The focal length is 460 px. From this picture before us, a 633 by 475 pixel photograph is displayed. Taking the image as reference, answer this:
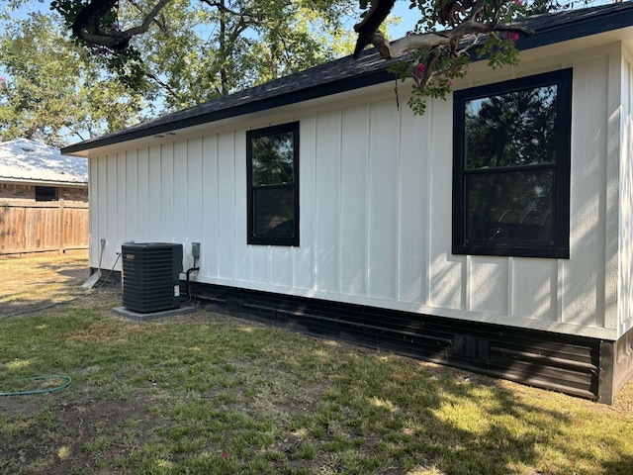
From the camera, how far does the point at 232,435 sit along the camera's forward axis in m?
2.83

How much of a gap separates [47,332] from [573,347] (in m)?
5.51

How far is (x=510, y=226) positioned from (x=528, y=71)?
1.28 m

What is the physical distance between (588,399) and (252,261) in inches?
162

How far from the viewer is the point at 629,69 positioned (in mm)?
3732

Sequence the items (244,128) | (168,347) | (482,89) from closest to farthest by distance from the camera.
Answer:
(482,89), (168,347), (244,128)

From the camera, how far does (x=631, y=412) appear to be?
3.24m

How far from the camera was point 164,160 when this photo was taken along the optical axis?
25.4 feet

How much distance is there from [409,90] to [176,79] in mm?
15145

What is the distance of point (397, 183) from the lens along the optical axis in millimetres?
4641

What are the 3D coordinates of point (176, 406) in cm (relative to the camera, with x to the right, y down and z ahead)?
(-100, 120, 326)

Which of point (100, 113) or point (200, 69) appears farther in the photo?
point (100, 113)

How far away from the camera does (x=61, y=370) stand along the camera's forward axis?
159 inches

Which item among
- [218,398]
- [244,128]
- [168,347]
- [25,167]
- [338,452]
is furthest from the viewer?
[25,167]

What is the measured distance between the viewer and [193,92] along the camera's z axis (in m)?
17.3

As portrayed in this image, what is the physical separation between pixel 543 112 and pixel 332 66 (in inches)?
145

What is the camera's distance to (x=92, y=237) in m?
9.67

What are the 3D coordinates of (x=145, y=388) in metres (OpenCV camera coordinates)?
(-1.36, 1.20, 3.63)

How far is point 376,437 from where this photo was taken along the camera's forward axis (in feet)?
9.27

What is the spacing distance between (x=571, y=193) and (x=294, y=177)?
3.14 meters

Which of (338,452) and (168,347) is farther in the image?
(168,347)

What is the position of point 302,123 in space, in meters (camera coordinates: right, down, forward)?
(-0.18, -1.40, 5.61)
